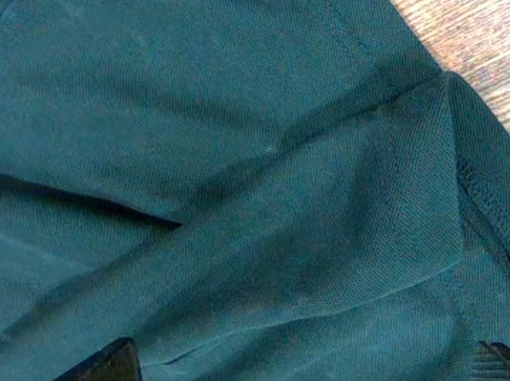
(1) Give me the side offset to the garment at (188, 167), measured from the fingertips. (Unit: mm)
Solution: left 48 millimeters
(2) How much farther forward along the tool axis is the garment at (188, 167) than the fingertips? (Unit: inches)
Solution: 3.5 inches
